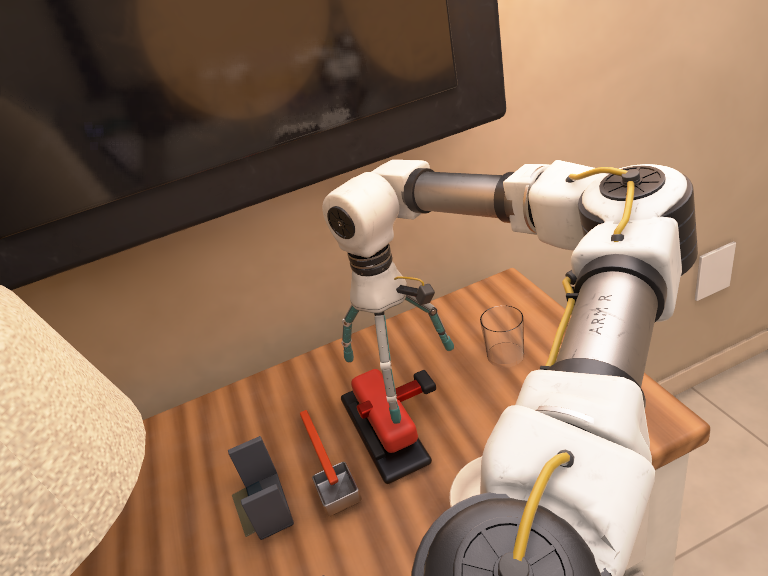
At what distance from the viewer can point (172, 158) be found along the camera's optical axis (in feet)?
2.75

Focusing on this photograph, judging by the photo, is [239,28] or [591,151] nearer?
[239,28]

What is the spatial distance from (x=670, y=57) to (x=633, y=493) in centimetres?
123.5

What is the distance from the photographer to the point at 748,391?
1884mm

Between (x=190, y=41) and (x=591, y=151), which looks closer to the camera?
(x=190, y=41)

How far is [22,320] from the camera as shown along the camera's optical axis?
1.798 feet

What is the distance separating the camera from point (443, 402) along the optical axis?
1021mm

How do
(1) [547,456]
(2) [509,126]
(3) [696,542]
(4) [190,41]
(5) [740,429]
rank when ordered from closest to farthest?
(1) [547,456]
(4) [190,41]
(2) [509,126]
(3) [696,542]
(5) [740,429]

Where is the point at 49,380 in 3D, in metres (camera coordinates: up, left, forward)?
(-0.082, 0.297, 0.544)

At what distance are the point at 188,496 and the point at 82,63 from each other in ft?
2.10

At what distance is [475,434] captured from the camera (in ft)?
3.12

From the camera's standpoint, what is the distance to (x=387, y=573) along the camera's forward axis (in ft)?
2.61

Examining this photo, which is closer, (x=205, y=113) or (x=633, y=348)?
(x=633, y=348)

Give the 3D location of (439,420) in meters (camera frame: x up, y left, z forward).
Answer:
(-0.214, -0.090, 0.990)

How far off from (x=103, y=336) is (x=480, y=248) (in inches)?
30.92

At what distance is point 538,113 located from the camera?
1.25 meters

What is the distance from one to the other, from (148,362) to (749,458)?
1588 millimetres

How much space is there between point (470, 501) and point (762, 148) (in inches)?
62.20

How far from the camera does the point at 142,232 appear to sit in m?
0.88

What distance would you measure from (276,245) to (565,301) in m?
0.77

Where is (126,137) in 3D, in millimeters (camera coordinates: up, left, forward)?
(197, 337, 804)

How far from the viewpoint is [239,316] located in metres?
1.21

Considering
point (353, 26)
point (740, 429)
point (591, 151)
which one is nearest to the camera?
point (353, 26)
